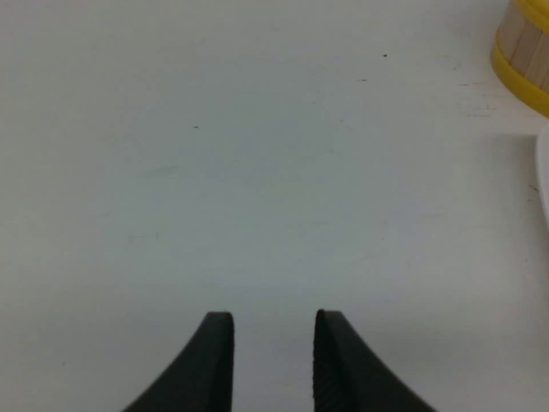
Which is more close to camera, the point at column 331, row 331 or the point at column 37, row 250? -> the point at column 331, row 331
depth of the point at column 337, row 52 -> 45.0 cm
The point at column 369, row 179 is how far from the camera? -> 33.2 cm
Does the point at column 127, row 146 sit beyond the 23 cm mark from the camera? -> yes
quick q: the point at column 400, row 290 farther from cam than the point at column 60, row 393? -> yes
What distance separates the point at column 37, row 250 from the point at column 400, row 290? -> 19.5 cm
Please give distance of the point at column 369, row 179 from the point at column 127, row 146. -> 16.2 cm
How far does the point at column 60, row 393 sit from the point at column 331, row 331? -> 16.6 cm
